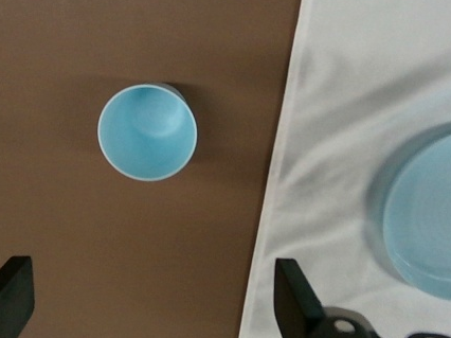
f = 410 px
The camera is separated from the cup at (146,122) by 39.6 cm.
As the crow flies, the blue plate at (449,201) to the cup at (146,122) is 30.8 cm.
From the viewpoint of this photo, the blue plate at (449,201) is 40.1 cm away.
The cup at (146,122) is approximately 8.7 cm in width.
